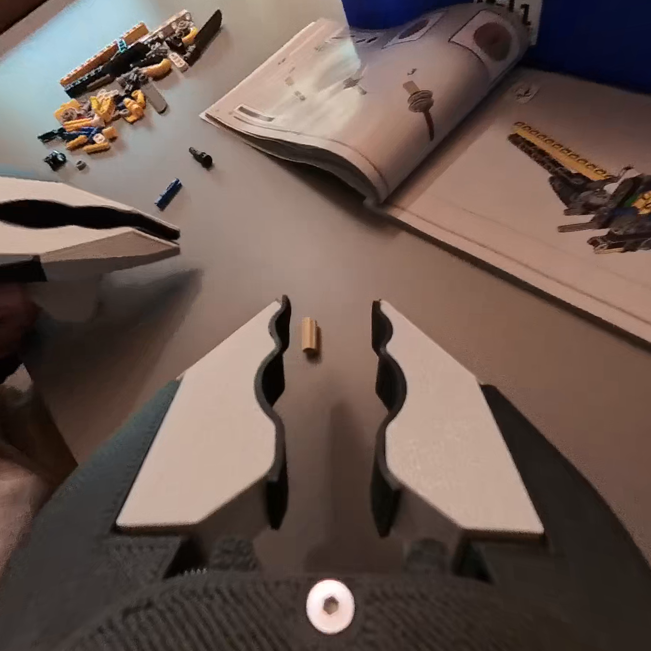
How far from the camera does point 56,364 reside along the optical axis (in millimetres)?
229

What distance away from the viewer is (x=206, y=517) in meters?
0.063

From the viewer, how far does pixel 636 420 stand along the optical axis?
0.445ft

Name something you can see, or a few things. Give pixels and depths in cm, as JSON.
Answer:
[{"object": "table", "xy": [572, 426], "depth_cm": 14.1}]

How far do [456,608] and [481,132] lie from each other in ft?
0.760

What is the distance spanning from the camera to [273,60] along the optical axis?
316mm

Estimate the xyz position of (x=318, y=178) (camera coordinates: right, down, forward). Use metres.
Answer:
(-0.004, -0.089, 0.241)

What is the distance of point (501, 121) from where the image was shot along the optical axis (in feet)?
0.712

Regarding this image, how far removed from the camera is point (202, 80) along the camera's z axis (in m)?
0.335

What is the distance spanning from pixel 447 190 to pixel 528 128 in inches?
2.21

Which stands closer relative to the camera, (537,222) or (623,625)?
(623,625)

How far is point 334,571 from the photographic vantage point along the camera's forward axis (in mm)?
140

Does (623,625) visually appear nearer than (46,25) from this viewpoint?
Yes

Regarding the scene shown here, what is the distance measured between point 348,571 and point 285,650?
4.23 inches

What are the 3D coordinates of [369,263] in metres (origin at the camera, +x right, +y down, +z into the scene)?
(0.023, -0.032, 0.201)

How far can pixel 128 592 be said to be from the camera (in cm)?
5.4

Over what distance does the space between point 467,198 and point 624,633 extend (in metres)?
0.187

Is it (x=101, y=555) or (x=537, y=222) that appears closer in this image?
(x=101, y=555)
